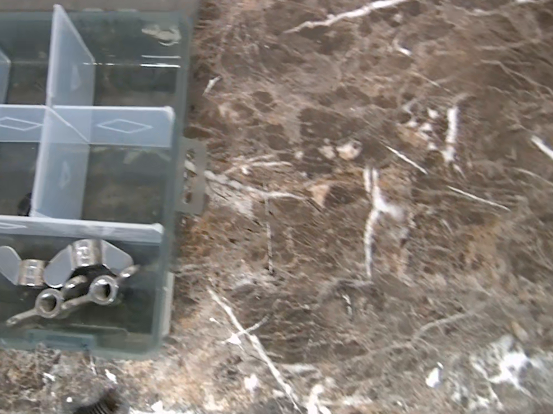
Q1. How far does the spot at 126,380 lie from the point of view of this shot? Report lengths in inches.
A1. 9.1 in

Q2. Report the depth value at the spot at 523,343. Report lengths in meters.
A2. 0.251 m

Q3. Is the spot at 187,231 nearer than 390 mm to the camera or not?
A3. Yes

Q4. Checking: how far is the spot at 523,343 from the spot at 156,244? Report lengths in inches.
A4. 9.5 in

